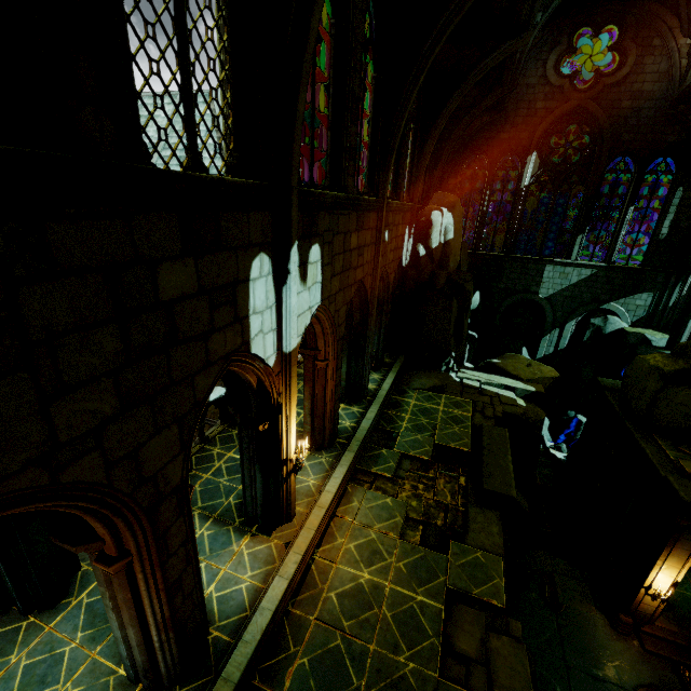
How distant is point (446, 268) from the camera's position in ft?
55.3

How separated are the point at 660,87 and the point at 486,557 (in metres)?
27.7

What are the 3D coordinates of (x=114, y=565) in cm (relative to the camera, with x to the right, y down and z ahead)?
(-258, 246, 386)

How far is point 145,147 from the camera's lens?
3.21 m

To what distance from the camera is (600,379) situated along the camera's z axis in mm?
18609

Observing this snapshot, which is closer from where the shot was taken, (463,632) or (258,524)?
(463,632)

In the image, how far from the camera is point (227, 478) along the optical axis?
29.8 ft

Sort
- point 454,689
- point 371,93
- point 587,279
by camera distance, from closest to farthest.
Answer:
point 454,689
point 371,93
point 587,279

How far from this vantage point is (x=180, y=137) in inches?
149

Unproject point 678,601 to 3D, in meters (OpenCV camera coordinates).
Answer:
(13.59, 10.46, 14.09)

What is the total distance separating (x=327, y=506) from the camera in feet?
27.1

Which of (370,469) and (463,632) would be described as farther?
(370,469)

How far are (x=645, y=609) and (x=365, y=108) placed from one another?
19701mm

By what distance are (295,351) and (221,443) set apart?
18.1 feet

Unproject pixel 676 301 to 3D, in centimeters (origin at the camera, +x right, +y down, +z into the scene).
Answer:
(2209, -292, 2306)

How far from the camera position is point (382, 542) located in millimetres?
7902

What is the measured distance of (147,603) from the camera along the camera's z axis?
431 centimetres

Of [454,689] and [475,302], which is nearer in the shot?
[454,689]

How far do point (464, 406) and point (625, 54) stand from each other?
2345 centimetres

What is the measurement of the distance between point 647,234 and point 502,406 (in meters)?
49.7

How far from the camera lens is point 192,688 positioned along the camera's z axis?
5188mm

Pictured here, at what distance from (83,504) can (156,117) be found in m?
31.9

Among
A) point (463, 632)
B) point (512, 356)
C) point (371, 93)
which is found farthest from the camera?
point (512, 356)
